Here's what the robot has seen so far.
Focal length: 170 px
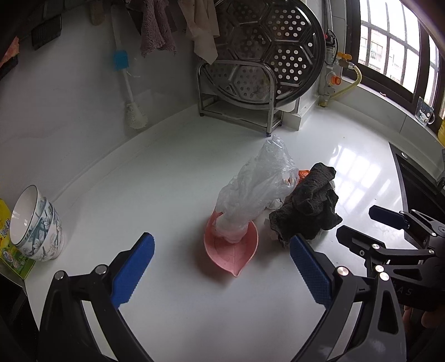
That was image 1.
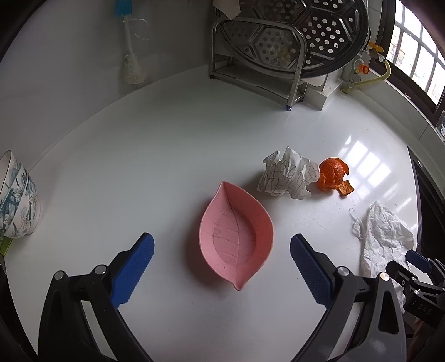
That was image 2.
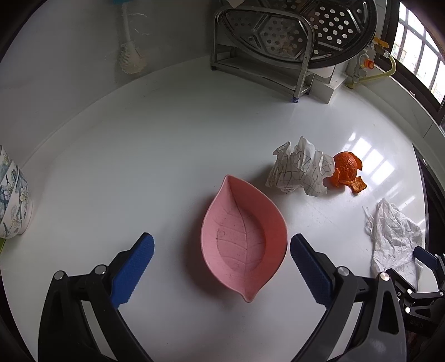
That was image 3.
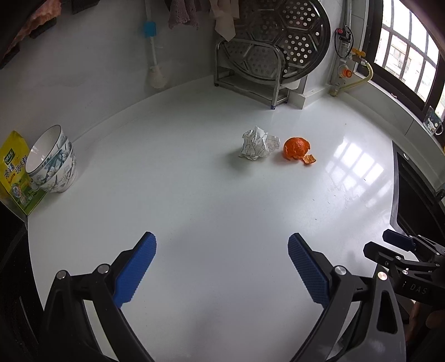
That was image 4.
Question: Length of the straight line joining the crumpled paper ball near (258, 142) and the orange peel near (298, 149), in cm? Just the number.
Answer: 7.7

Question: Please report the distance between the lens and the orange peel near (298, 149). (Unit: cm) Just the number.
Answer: 26.3

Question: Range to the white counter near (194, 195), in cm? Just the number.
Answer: 24.0

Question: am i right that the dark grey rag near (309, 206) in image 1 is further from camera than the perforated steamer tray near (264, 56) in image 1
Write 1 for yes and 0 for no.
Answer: 0

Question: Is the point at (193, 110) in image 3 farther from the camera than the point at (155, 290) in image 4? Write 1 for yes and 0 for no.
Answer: 1

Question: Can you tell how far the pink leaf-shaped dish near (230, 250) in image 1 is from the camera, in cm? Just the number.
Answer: 20.1

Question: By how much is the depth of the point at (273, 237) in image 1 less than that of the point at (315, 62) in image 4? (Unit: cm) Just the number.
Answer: 3.8

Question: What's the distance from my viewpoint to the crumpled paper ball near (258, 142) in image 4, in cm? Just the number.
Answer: 24.1

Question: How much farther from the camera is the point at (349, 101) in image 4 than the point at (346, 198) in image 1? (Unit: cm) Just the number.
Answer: 23.6

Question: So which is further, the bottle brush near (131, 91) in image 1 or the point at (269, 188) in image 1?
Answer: bottle brush near (131, 91) in image 1

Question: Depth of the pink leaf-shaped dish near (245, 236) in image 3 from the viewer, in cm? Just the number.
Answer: 13.5

